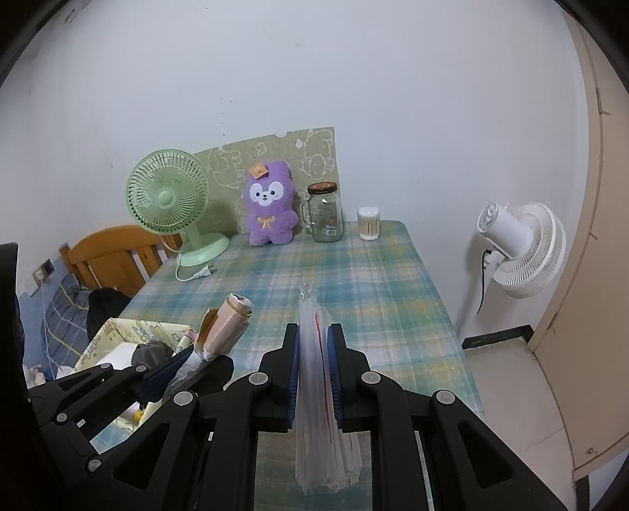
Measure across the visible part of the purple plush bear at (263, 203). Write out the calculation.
True size ≈ 12.0 cm
Opposite edges: (247, 206), (293, 200)
Size in pixels = √((293 - 247)² + (206 - 200)²) = 46 px
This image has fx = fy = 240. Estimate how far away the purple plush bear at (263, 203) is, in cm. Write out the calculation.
Distance = focal length × true size / size in pixels = 240 × 12.0 / 46 = 62.6 cm
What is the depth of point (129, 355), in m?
0.262
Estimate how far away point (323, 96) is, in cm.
50.8
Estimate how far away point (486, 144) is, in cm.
51.3
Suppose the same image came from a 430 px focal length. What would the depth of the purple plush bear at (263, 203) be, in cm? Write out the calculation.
Distance = focal length × true size / size in pixels = 430 × 12.0 / 46 = 112.2 cm
